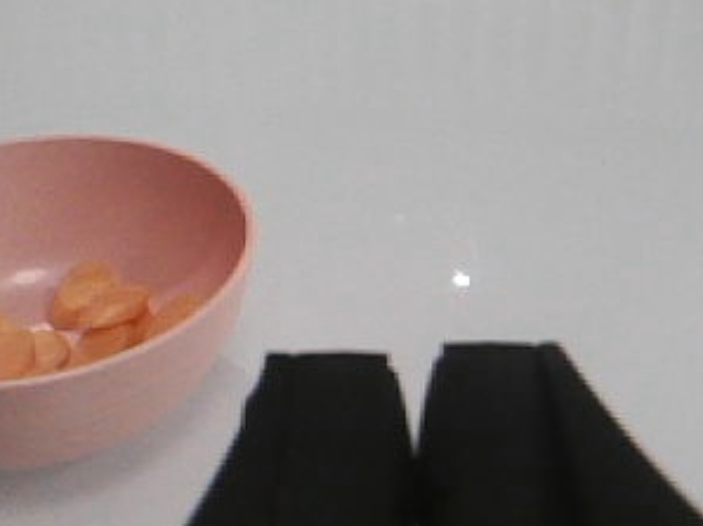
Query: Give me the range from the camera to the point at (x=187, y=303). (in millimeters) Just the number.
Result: 402
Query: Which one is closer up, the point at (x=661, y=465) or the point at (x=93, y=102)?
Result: point at (x=661, y=465)
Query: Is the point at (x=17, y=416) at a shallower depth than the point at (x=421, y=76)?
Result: Yes
